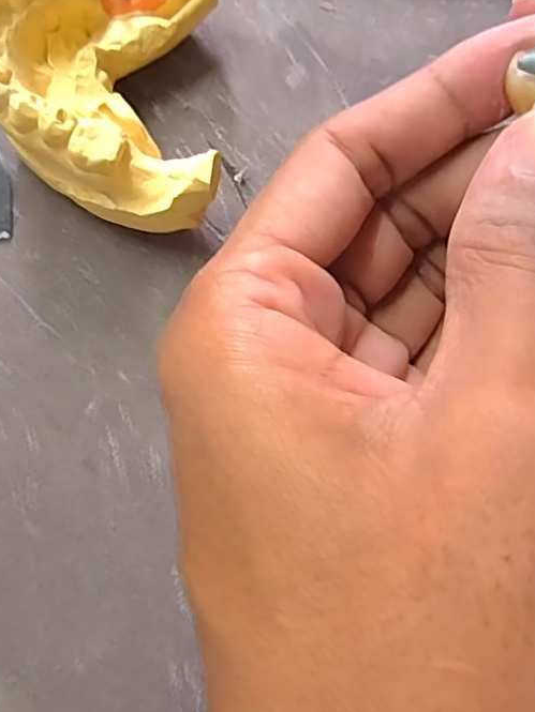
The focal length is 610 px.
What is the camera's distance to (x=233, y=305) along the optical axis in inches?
3.65

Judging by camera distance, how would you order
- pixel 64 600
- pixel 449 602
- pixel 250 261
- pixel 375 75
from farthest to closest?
pixel 375 75 > pixel 64 600 > pixel 250 261 > pixel 449 602

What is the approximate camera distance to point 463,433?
73mm

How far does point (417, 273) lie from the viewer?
0.427 ft

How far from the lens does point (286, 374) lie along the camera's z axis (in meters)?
0.088

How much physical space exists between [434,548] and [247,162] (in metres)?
0.114

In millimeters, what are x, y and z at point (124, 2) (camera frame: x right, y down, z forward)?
(-35, -88, 143)

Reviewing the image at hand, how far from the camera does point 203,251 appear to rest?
15.0cm

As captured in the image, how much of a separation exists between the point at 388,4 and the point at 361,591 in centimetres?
16.2

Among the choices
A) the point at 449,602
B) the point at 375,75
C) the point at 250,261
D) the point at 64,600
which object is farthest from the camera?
the point at 375,75

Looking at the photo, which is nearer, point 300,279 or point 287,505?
point 287,505

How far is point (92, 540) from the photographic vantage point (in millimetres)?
133

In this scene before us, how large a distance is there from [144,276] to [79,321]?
1.9 cm

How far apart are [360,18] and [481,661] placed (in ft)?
0.534

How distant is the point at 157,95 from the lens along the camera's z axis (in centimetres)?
15.9

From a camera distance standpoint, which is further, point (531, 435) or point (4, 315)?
point (4, 315)

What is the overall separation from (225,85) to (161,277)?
0.190 ft

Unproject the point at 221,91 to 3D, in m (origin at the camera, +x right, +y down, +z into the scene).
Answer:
(-0.013, -0.072, 0.160)

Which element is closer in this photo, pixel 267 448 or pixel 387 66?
pixel 267 448

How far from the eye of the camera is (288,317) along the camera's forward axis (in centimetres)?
9.4

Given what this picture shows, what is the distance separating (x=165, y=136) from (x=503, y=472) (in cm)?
12.3

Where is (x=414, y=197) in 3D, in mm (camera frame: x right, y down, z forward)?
(28, -31, 117)

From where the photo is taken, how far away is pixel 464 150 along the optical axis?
0.373ft
